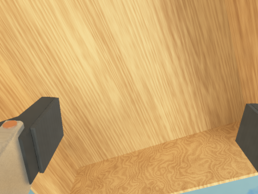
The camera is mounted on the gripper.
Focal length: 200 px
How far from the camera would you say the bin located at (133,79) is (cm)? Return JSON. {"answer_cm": 21.3}
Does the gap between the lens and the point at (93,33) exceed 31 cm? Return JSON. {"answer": false}
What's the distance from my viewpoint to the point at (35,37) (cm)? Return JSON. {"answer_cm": 19.7}
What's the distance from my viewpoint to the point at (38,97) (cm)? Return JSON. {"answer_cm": 22.9}
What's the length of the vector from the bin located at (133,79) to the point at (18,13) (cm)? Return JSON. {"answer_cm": 12.6}
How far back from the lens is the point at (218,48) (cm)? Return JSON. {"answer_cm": 19.4}
